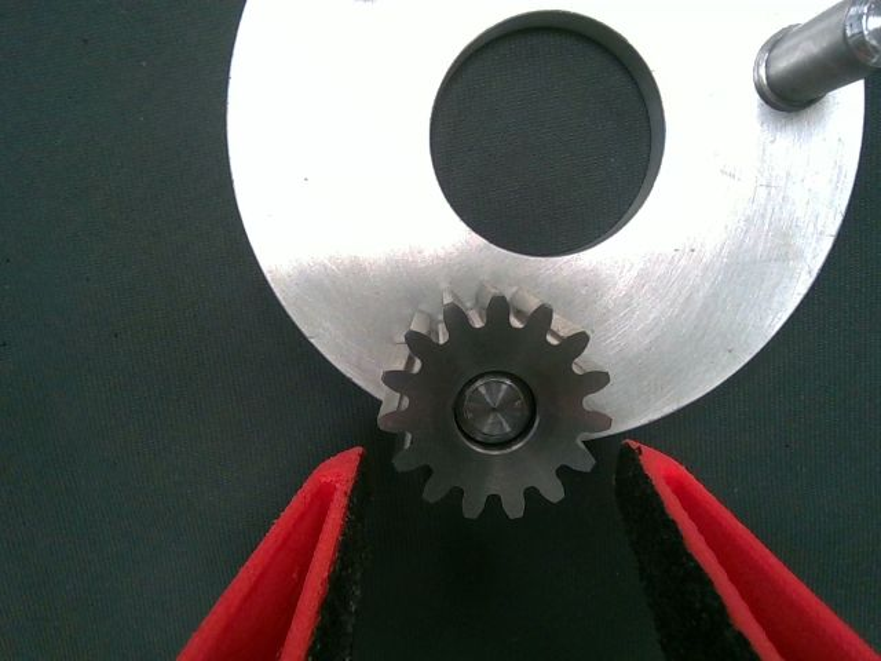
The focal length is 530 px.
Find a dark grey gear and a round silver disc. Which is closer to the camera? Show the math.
Dark grey gear: at (490, 413), depth: about 9.3 cm
Round silver disc: at (355, 234), depth: about 11.5 cm
Comparison: 9.3 < 11.5
Answer: dark grey gear
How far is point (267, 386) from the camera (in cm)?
12.7
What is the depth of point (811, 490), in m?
0.134
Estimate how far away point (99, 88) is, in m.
0.115
